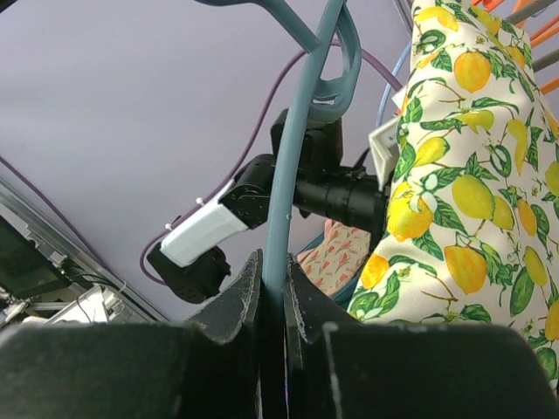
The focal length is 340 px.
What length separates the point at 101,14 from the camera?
2.225 ft

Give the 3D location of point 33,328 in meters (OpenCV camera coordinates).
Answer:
(-0.025, 0.012, 0.034)

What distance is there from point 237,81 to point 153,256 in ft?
1.513

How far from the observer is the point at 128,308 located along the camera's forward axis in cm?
86.9

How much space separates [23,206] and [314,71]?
818mm

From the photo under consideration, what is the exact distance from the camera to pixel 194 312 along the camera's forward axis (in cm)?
94.4

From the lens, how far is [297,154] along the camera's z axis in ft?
0.404

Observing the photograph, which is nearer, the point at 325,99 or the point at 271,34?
the point at 325,99

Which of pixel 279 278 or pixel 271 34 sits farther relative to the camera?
pixel 271 34

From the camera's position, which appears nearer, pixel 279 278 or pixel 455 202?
pixel 279 278

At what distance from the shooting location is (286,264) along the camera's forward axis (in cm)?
11.1

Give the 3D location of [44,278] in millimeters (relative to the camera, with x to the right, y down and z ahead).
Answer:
(-451, 133, 655)

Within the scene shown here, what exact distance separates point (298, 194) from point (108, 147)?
563 millimetres

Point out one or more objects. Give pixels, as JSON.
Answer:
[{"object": "grey-blue hanger", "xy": [293, 175]}]

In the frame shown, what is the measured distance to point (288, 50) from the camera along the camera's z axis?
0.801 meters

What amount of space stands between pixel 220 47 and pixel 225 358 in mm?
817

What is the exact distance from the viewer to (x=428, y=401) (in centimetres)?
3.0

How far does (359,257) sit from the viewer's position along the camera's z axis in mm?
817
